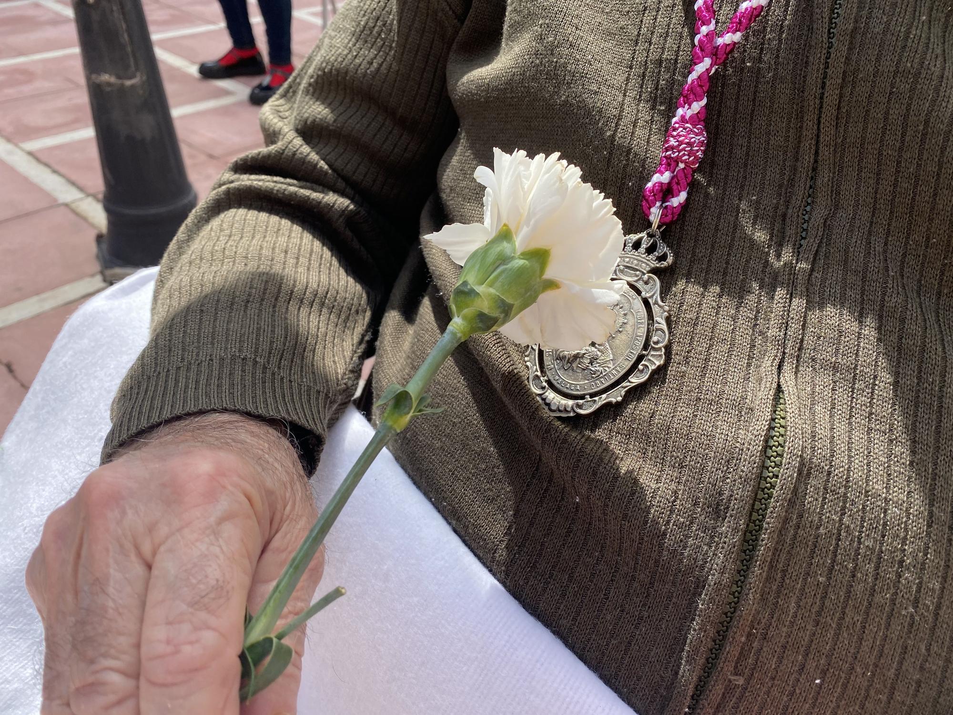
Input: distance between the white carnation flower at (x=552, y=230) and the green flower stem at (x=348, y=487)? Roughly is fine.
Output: The segment joining the white carnation flower at (x=552, y=230) and the green flower stem at (x=348, y=487) has a length of 0.11 m.
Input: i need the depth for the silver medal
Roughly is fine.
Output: The camera's distance to the silver medal comes out to 0.44 m.
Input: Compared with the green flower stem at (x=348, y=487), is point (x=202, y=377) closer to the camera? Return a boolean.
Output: False
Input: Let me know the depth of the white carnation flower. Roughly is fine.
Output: The depth of the white carnation flower is 0.36 m.
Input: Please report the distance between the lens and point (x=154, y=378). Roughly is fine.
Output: From the lens, point (x=154, y=378) is about 0.44 m away.
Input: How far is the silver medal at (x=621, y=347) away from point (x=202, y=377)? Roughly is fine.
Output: The silver medal at (x=621, y=347) and point (x=202, y=377) sit about 0.17 m from each other.
